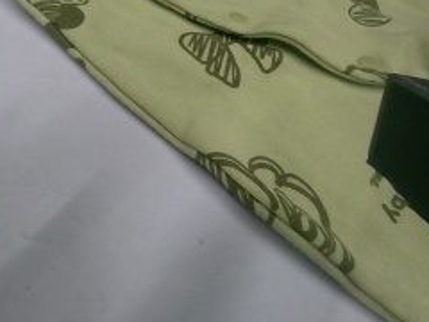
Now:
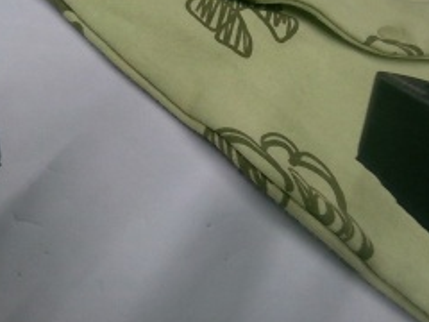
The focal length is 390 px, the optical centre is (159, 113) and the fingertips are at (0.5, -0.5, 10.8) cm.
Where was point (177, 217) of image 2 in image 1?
[172, 235]
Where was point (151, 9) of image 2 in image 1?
[147, 45]
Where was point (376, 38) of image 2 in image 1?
[355, 67]
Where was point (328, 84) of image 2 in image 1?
[311, 111]
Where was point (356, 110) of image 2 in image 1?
[338, 134]
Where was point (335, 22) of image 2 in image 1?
[316, 53]
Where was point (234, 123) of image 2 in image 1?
[224, 148]
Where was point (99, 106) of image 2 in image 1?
[99, 134]
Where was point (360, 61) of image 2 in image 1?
[340, 89]
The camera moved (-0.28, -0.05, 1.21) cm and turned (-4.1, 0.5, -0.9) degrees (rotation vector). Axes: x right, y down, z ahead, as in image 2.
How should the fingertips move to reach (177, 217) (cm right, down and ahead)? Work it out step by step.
In image 1: (172, 235)
Lens distortion: small
Without the rotation = (172, 235) rotated by (4.1, -0.5, 0.9) degrees = (167, 205)
Shift in y = 205 - 217 = -12 px
Pixels from centre = 205 - 113 = 92 px
Depth = (focal length · move down - pixels from centre · move ahead) / shift = (390 · (-0.05) - 92 · 1.21) / (-12) = (-19.5 - 111.32) / (-12) = -130.82 / (-12) = 10.9 cm
Right of the camera = (x - centre x) · depth / focal length = (177 - 159) · 10.9 / 390 = 0.5 cm
Down from the camera = (y - centre y) · depth / focal length = (217 - 113) · 10.9 / 390 = 2.9 cm
Offset = (right, down, depth) - fingertips = (0.5, 2.9, 10.9) - (0.5, -0.5, 10.8) = (0.0, 3.4, 0.1) cm
Would closing now pinch that exact spot? no
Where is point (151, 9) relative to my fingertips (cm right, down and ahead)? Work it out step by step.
In image 1: (147, 45)
Lens distortion: small
Without the rotation = (147, 45) rotated by (4.1, -0.5, 0.9) degrees = (145, 16)
Shift in y = 16 - 9 = 7 px, too small to triangulate
Depth by eye ≈ 14.3 cm
Right of the camera = (x - centre x) · depth / focal length = (151 - 159) · 14.3 / 390 = -0.3 cm
Down from the camera = (y - centre y) · depth / focal length = (9 - 113) · 14.3 / 390 = -3.8 cm
Offset = (right, down, depth) - fingertips = (-0.3, -3.8, 14.3) - (0.5, -0.5, 10.8) = (-0.8, -3.3, 3.5) cm
Would closing now pinch that exact spot? no
